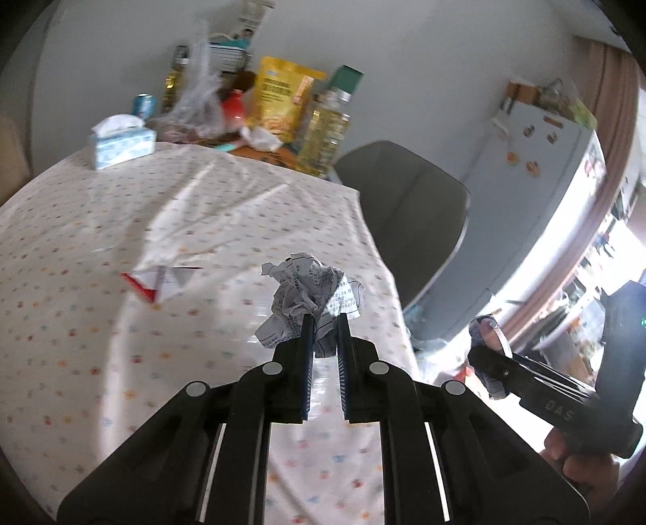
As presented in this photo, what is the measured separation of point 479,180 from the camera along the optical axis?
98.4cm

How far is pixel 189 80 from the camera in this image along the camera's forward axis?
0.468m

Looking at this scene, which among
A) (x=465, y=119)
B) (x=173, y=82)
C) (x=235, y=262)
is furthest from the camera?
(x=465, y=119)

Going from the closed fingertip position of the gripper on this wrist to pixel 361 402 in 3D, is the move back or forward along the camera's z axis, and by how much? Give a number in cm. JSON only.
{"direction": "back", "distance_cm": 6.8}

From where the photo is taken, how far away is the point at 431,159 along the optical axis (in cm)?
102.0

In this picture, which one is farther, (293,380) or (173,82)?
(173,82)

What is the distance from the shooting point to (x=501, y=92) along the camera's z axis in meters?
0.782

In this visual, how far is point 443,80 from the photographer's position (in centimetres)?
78.0

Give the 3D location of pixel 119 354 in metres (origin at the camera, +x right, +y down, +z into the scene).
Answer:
(-0.162, 0.077, 0.137)

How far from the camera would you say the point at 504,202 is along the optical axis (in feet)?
2.779

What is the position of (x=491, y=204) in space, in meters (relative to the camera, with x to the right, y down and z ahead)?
(0.763, -0.241, 0.913)

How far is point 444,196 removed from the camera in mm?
674

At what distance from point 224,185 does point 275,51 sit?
717 millimetres

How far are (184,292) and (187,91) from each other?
22.97 inches

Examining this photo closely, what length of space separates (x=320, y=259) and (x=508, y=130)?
1.148 metres

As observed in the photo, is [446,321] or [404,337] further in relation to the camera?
[446,321]

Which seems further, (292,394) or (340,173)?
(340,173)

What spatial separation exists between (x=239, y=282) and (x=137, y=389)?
153mm

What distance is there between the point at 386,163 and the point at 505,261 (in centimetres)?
63.7

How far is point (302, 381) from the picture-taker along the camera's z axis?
7.0 centimetres

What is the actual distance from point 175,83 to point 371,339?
2.723ft

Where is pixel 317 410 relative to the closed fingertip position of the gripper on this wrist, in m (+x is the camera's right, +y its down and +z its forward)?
(-0.004, 0.091, 0.046)

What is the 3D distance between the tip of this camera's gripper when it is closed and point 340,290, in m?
0.020

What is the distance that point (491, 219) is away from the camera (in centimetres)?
91.0

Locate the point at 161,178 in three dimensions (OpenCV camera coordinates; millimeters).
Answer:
(-280, -139, 349)

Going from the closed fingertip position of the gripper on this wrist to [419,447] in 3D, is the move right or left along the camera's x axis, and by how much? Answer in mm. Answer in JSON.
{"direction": "right", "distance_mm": 22}

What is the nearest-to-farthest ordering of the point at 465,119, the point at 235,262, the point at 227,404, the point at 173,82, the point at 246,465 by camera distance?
1. the point at 246,465
2. the point at 227,404
3. the point at 235,262
4. the point at 173,82
5. the point at 465,119
